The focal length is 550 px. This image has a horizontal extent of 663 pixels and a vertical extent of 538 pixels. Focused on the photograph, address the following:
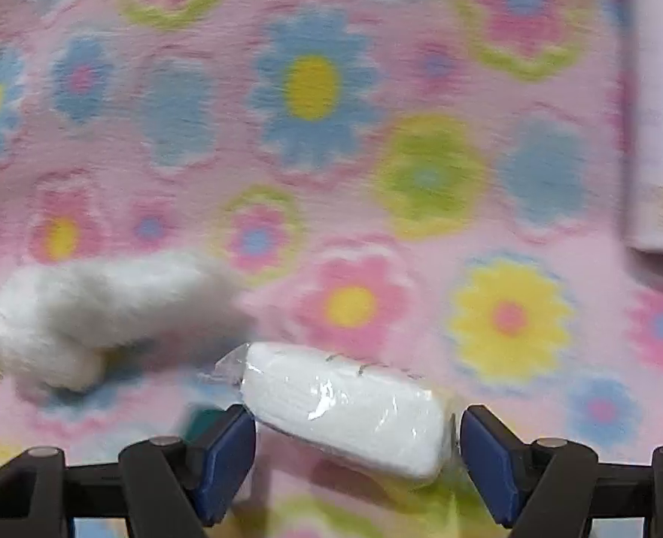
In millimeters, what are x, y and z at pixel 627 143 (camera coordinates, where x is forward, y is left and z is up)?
(237, -140, 61)

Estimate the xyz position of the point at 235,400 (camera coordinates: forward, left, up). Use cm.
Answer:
(21.1, 3.7, -5.0)

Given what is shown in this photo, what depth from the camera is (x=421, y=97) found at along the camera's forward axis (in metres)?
0.244

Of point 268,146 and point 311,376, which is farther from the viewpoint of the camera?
point 268,146

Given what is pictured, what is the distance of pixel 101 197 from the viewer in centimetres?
27.6

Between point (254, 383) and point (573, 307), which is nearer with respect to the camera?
point (254, 383)

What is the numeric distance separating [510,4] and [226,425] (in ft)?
0.703

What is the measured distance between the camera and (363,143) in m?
0.255

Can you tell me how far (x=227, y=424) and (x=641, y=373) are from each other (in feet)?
0.515

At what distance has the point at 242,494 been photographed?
0.588ft

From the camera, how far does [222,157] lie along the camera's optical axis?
0.265 metres

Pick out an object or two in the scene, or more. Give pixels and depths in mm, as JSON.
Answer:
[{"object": "white wrapped soft pack", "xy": [348, 409], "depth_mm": 129}]

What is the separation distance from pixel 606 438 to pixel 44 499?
0.174 meters

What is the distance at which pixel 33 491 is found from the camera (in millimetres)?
74

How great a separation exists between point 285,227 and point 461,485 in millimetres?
148

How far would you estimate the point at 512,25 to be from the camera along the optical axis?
0.752ft

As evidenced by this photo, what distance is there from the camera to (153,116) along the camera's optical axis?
0.262m
